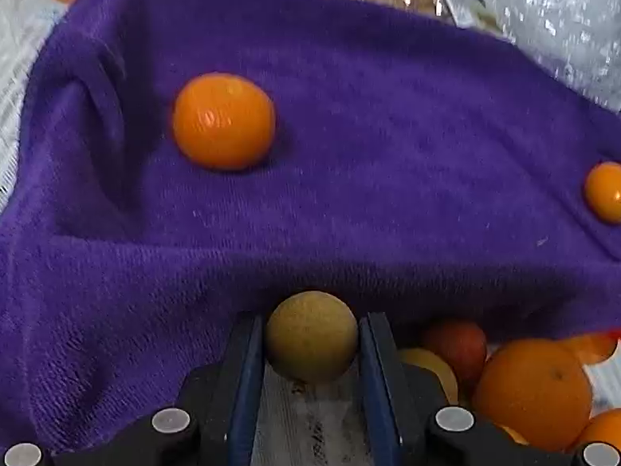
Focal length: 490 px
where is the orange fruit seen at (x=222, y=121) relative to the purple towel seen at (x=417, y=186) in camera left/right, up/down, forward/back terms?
81 millimetres left; 22 millimetres up; 44 millimetres back
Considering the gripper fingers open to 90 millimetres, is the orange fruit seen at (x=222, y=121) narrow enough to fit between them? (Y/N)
Y
